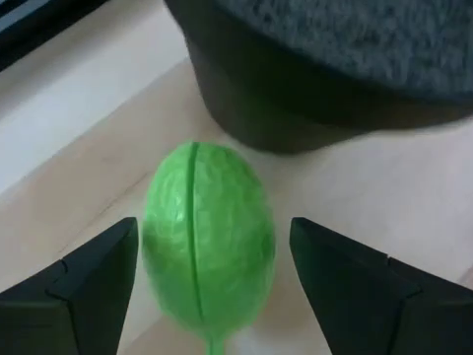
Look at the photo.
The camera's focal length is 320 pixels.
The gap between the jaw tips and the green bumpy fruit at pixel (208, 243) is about 0.011 meters.
